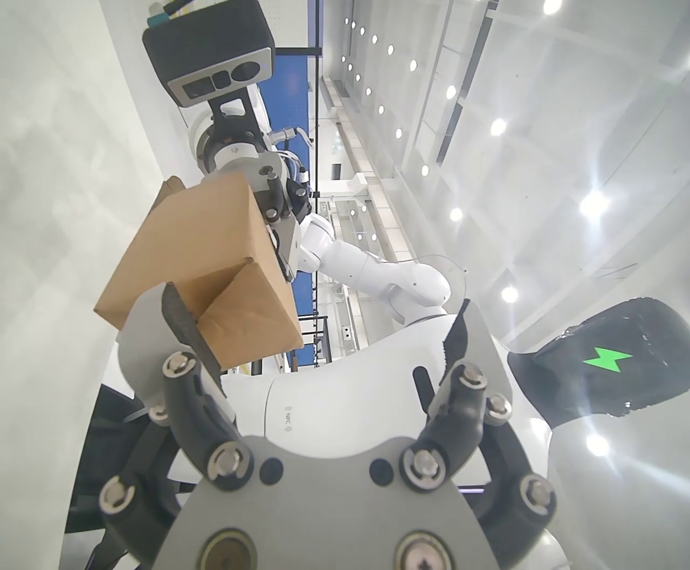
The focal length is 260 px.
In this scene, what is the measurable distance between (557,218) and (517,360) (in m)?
4.40

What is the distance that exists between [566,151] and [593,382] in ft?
14.79

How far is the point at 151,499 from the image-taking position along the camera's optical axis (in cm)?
6.0

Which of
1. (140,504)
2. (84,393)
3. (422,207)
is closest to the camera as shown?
(140,504)

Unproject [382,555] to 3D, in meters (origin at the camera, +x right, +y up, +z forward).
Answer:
(0.010, -0.050, 0.045)

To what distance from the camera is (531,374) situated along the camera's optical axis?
0.44 metres

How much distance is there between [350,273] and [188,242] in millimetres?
433

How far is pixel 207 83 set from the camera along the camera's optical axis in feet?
0.47

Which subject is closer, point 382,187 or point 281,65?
point 281,65

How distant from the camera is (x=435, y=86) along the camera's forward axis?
16.614 feet

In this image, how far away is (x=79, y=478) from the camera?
534 mm

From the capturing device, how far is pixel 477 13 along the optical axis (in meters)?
3.90

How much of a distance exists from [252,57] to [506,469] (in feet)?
0.69

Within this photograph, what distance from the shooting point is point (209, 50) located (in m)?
0.13

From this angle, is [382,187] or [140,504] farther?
[382,187]

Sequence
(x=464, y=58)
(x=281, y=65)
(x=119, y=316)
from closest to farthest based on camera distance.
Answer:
1. (x=119, y=316)
2. (x=281, y=65)
3. (x=464, y=58)

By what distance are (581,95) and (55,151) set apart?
5.01 m

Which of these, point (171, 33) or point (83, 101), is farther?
point (83, 101)

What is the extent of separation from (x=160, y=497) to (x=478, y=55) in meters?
6.42

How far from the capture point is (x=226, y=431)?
68mm

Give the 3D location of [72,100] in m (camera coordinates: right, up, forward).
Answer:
(-0.320, 0.236, 0.285)

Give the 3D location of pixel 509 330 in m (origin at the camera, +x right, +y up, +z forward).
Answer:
(3.187, -0.720, 4.462)

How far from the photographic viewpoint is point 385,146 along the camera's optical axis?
682.0 cm
